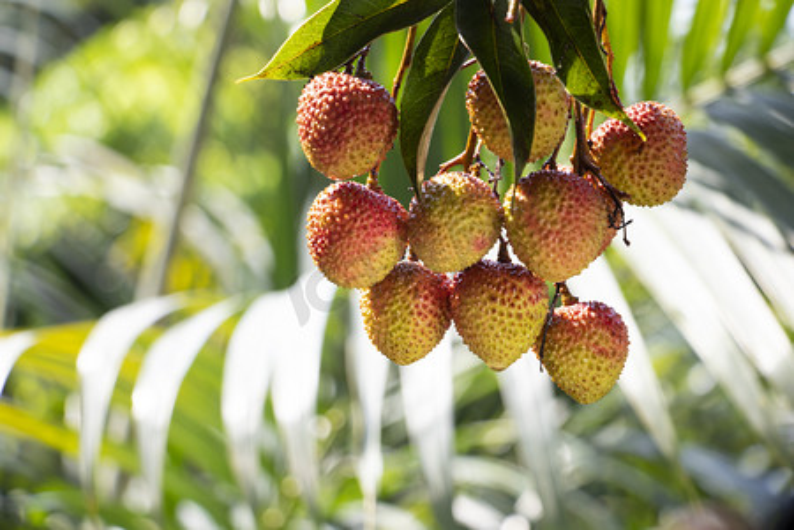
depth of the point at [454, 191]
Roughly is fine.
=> ~41cm.
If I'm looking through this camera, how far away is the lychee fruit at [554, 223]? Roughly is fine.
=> ~40cm.
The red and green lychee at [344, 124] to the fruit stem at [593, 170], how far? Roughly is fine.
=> ~8cm.
